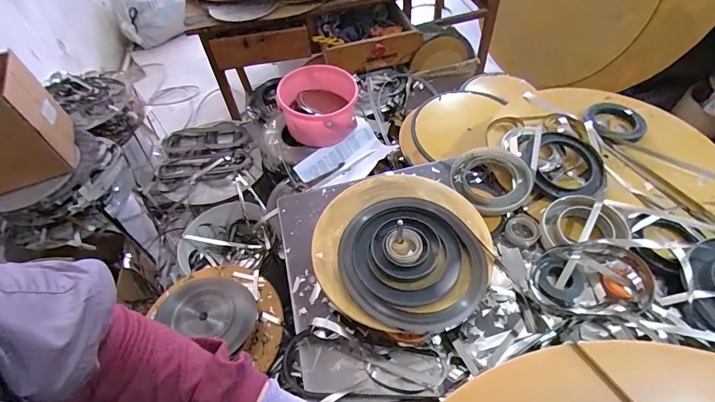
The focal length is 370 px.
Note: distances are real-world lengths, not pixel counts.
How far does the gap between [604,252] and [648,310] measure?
0.10 m

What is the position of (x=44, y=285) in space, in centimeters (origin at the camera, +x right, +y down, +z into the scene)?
(-24.5, 6.6, 29.2)

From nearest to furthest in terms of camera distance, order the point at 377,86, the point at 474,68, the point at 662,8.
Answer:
the point at 377,86 < the point at 474,68 < the point at 662,8

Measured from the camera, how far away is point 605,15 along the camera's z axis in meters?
1.66

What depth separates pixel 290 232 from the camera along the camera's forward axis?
0.71 m

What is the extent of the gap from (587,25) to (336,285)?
185.4cm

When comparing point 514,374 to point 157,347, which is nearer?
point 157,347

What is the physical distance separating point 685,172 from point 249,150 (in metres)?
1.14

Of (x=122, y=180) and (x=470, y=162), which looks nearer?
(x=470, y=162)

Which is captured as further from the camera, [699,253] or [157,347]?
[699,253]

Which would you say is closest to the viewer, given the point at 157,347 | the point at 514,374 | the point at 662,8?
the point at 157,347

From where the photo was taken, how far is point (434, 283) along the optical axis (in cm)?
56.5

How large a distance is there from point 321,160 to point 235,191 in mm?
350

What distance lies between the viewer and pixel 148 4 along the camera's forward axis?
1.88 m

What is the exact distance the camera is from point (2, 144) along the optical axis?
0.96 meters

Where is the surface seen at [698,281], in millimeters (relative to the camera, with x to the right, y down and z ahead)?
(541, 128, 592)

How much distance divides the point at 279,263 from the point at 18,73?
87.9 cm

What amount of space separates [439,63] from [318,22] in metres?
0.43

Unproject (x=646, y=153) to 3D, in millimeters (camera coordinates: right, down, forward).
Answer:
(602, -98, 778)

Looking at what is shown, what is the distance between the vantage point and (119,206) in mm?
1242

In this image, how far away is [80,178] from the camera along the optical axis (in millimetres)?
1098

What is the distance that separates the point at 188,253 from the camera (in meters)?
1.16

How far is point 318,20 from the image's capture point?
1222 mm
